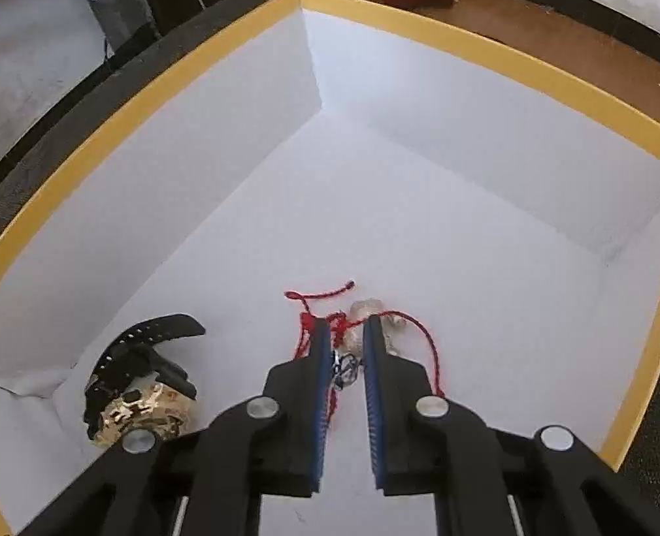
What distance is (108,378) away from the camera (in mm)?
200

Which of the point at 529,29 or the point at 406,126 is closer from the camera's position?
the point at 406,126

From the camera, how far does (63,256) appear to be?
0.182 m

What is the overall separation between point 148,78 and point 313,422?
40.6 centimetres

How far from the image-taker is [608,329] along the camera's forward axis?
15.4 centimetres

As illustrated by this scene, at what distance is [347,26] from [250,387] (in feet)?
0.692

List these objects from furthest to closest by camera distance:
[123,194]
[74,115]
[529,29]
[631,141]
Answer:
[529,29], [74,115], [123,194], [631,141]

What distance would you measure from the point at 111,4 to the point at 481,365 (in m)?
1.161

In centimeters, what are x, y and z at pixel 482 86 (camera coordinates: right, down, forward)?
(7.6, -9.0, 17.5)

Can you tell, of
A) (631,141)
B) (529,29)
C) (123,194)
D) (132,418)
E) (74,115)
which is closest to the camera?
(631,141)

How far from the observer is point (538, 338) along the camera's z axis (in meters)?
0.194

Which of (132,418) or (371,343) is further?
(132,418)

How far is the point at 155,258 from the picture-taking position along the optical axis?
241mm

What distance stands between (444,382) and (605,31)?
1.468 metres

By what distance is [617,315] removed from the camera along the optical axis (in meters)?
0.148

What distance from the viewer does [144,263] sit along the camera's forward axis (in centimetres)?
23.6

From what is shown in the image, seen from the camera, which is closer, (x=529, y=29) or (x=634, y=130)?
(x=634, y=130)

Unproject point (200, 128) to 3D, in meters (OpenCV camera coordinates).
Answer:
(-0.076, -0.079, 0.213)

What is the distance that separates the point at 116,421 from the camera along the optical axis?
0.162 meters

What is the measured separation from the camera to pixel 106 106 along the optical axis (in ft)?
1.143

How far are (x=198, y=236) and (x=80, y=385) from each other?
13.1 centimetres

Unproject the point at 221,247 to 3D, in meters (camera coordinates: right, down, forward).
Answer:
(-0.069, -0.013, 0.248)

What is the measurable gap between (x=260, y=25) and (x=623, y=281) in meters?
0.242
